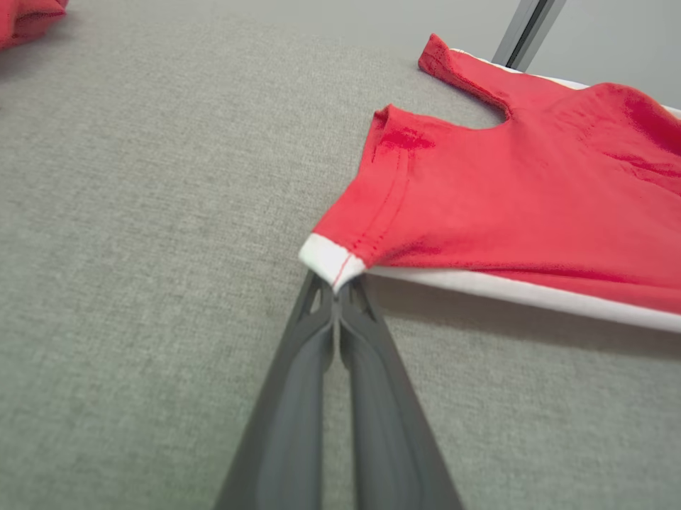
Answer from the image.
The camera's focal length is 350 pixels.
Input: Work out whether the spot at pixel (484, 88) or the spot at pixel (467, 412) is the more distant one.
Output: The spot at pixel (484, 88).
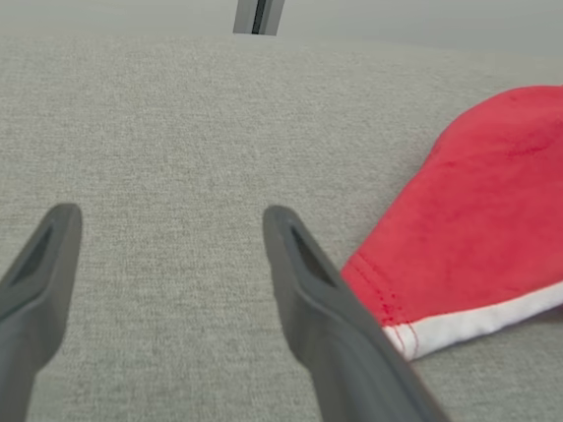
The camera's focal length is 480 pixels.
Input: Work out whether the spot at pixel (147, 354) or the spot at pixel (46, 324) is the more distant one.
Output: The spot at pixel (147, 354).
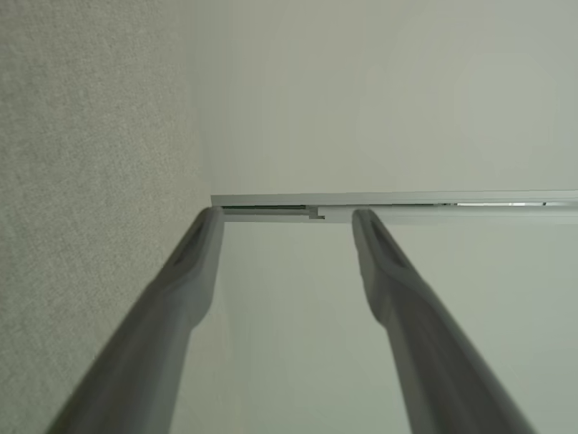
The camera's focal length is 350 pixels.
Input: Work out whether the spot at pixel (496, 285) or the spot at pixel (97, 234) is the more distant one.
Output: The spot at pixel (496, 285).
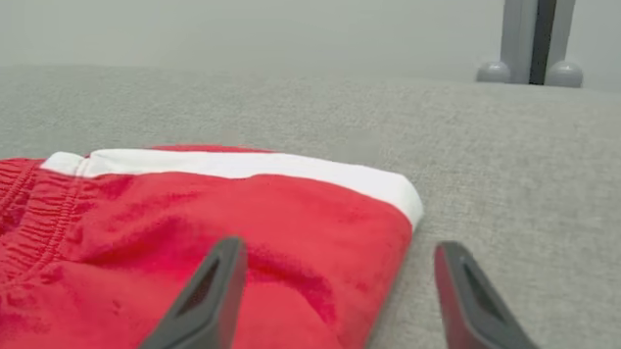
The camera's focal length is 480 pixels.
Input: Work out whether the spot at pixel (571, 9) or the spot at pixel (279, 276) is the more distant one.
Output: The spot at pixel (571, 9).
